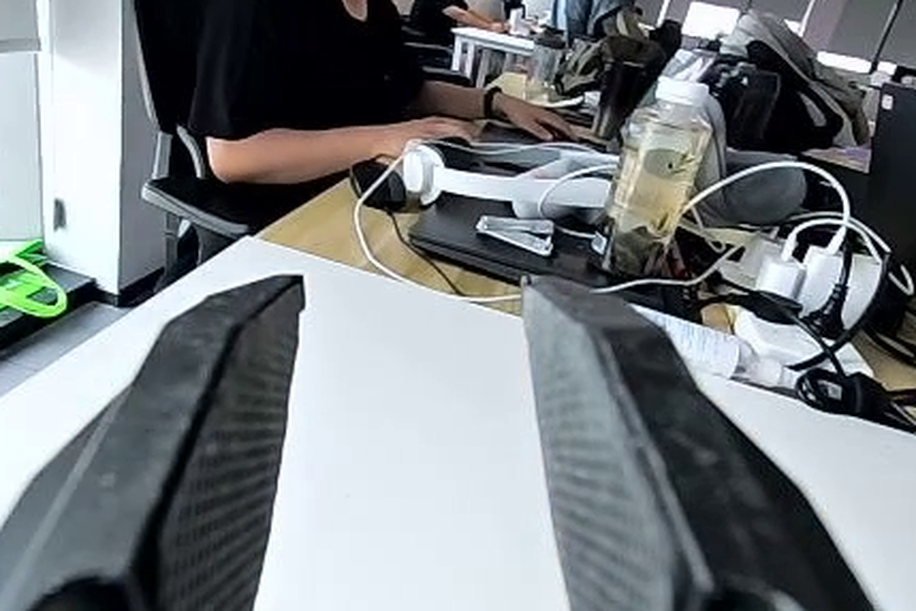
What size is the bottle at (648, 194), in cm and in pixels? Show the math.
Real size ≈ 17.8 cm
Edges: (622, 274), (686, 81)
Size in pixels = √((686 - 622)² + (274 - 81)²) = 203 px
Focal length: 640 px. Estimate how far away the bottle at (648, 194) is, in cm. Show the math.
Distance = focal length × real size / size in pixels = 640 × 17.8 / 203 = 56.1 cm
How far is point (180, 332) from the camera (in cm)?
7.4
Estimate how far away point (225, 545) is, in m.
0.067
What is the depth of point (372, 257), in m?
0.613
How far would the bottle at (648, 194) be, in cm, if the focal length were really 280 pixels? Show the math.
Distance = focal length × real size / size in pixels = 280 × 17.8 / 203 = 24.6 cm
